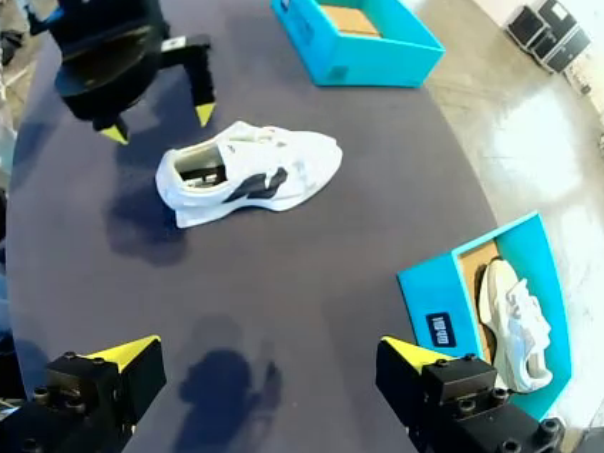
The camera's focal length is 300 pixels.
What depth would a depth sensor at the camera report for the white shoe at (252, 175) in centimeters? -> 38.0 centimeters.
the depth at the spot at pixel (185, 29) in centimeters? -> 56.7 centimeters.
what depth is the spot at pixel (348, 13) at
[centimeters] -> 73.6 centimeters.
distance camera the spot at pixel (231, 155)
[centimeters] -> 36.8 centimeters.
Need the closer of the spot at pixel (165, 191) and the spot at pixel (391, 101) to the camera. -> The spot at pixel (165, 191).
Measure the straight-line distance from the white shoe at (252, 175) to the spot at pixel (207, 241). [centimeters] -> 12.4 centimeters.
How far does the camera sit from the spot at pixel (63, 215) in centimeters? -> 37.1 centimeters.
What's the distance from my viewpoint to the spot at pixel (207, 241) in centimeters? -> 42.4 centimeters.
